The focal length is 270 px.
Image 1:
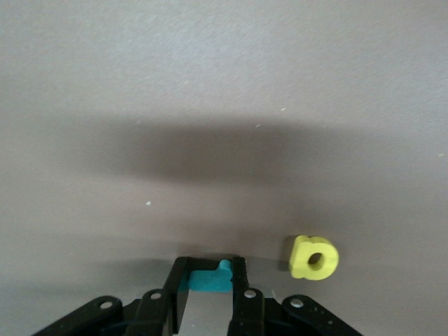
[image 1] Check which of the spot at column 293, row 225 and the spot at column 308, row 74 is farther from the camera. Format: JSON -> {"answer": "spot at column 293, row 225"}
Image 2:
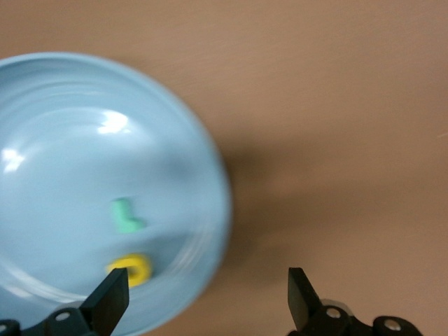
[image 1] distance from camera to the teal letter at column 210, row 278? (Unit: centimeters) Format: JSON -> {"answer_cm": 15.1}
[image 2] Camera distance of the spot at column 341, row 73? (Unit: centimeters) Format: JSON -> {"answer_cm": 19.1}
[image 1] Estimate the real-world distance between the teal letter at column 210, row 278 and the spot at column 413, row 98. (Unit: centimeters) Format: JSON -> {"answer_cm": 14.2}
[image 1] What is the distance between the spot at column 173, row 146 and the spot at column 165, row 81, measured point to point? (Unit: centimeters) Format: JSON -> {"answer_cm": 3.1}
